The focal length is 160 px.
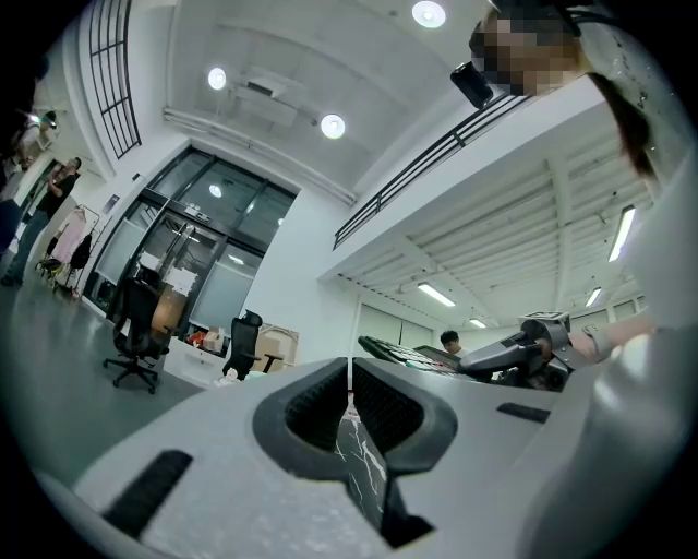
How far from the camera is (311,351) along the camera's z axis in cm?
297.4

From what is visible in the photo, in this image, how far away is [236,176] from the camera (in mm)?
3198

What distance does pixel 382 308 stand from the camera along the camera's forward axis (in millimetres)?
4213

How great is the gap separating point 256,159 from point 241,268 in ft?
8.843

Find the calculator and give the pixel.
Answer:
(406, 354)

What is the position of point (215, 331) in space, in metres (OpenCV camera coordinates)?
(-2.196, 0.854, 2.180)

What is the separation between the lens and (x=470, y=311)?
13.146ft

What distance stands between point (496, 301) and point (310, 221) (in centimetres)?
496.6

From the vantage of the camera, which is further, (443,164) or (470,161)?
(443,164)

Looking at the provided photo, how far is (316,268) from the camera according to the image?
3503 millimetres

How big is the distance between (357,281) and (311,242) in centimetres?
137.4

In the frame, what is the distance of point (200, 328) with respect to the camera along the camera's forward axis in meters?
2.255

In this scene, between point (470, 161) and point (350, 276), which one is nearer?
point (470, 161)

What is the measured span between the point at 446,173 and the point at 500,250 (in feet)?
5.076

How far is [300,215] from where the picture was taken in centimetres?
361.6

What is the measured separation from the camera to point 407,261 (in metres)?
2.737

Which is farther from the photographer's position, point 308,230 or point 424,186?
point 308,230

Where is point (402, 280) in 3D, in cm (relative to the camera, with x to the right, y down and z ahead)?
(109.5, 2.1, 333.0)
